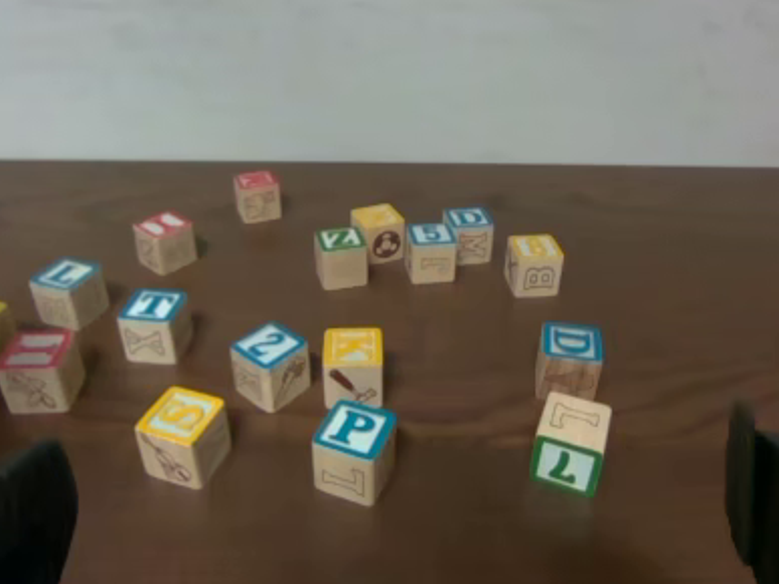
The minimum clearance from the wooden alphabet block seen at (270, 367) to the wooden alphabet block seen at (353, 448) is 4.3 cm.
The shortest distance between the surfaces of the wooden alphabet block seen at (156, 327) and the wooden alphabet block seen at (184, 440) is 5.9 cm.
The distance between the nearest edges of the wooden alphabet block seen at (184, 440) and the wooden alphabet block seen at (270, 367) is 3.0 cm.
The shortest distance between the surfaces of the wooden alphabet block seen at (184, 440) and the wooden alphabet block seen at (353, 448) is 4.4 cm.
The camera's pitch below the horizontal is 34°.
